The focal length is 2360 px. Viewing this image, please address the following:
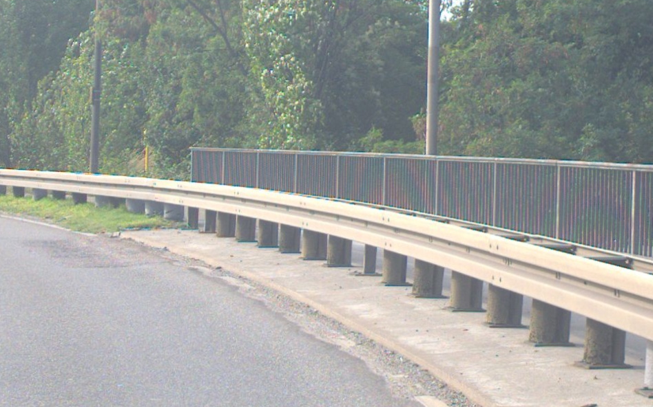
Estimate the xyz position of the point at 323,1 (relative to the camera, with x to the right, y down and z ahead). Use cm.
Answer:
(-5, -323, 3786)

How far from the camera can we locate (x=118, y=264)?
24.7 m

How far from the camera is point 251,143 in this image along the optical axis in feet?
158

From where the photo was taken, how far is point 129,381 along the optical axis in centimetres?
1370

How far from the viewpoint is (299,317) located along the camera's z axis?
17642mm

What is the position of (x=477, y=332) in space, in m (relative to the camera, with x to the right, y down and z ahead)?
(0.99, 0.84, 15.50)

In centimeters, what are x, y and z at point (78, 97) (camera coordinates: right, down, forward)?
(-703, -297, 6660)

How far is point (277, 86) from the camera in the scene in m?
44.3

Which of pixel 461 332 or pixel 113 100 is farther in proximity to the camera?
pixel 113 100

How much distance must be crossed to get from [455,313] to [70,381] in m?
3.90

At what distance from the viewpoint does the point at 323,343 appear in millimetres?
15614

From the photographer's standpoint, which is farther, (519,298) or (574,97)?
(574,97)

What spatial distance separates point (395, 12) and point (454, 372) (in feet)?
114

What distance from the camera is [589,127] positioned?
1194 inches

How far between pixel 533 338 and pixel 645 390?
9.04 ft

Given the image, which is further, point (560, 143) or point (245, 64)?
point (245, 64)

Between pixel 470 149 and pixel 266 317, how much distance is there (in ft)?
53.3

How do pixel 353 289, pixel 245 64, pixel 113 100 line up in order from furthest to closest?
pixel 113 100 > pixel 245 64 > pixel 353 289

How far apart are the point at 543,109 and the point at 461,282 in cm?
1203

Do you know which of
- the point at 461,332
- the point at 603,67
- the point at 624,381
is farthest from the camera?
the point at 603,67

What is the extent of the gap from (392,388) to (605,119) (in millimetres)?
17645

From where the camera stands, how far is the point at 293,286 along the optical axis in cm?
2068

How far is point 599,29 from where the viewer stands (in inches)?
1373
